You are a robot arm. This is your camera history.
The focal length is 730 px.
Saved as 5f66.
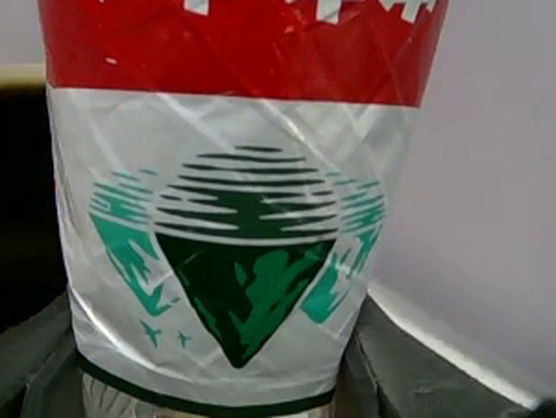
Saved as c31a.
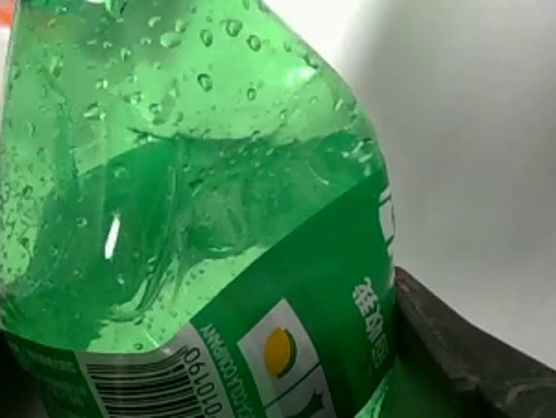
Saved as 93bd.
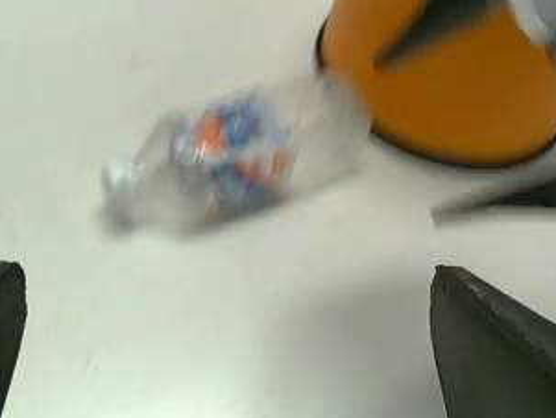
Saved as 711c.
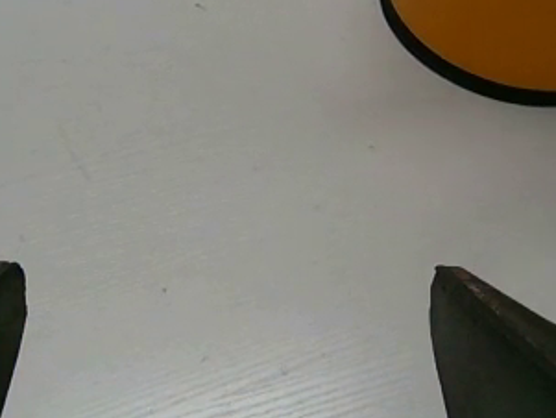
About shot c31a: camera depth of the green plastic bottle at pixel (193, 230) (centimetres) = 9.3
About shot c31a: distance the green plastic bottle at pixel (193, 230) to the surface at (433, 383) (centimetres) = 3.8
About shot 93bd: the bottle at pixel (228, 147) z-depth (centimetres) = 48.5
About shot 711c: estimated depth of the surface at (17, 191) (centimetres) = 48.8
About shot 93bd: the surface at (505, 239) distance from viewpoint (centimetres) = 56.2
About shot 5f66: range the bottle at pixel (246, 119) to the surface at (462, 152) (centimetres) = 59.9
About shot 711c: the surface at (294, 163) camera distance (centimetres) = 52.5
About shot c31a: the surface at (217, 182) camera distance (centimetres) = 9.5
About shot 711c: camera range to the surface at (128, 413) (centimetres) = 41.2
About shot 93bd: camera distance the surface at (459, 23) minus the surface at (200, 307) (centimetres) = -14.4
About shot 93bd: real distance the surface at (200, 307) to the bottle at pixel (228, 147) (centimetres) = 10.8
